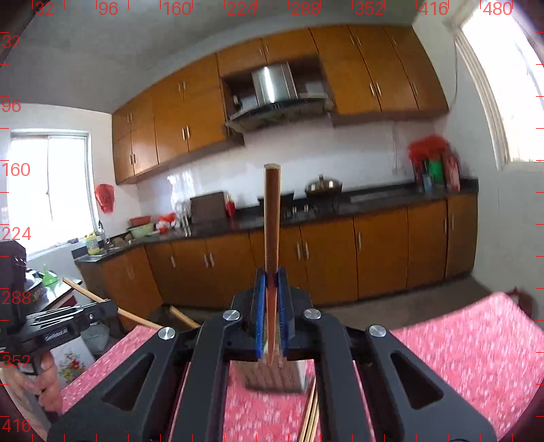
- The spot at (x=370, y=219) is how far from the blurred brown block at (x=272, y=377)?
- 4.2 feet
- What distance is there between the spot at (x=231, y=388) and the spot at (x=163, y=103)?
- 7.7 feet
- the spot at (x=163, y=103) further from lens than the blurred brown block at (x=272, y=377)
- yes
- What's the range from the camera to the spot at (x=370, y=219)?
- 4.4 feet
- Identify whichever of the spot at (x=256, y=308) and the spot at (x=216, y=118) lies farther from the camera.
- the spot at (x=216, y=118)
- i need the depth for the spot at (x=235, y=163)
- 6.8 feet
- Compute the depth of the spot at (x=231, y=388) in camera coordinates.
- 1.1 feet
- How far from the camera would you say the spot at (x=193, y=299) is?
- 6.0 feet
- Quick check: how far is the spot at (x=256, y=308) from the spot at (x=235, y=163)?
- 7.0 feet
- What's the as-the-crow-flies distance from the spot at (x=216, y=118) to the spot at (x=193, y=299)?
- 5.5 feet
